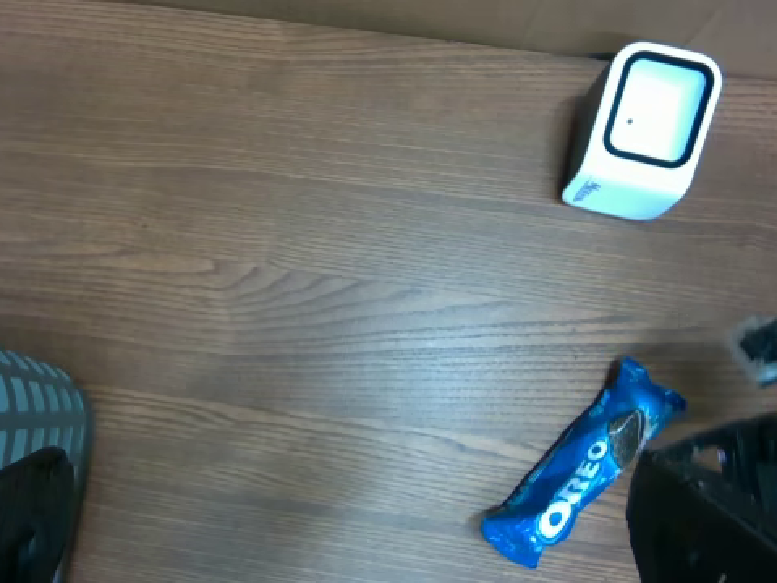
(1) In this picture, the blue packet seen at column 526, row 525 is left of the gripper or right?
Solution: Right.
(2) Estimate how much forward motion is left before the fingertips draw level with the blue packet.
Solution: Approx. 209 mm.
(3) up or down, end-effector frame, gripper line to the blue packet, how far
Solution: Down: 261 mm.
